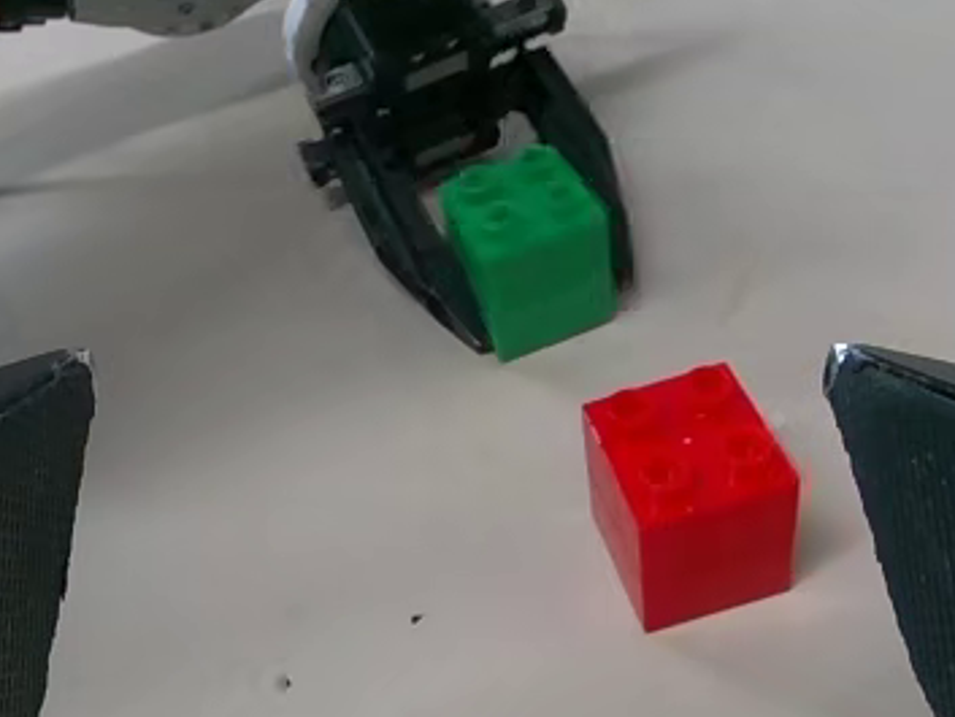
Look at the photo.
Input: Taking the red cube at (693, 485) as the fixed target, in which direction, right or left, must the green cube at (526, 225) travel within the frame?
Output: right
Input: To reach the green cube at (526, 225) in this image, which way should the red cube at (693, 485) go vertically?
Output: up
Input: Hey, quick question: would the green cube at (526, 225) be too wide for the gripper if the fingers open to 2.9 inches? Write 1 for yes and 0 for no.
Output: 0
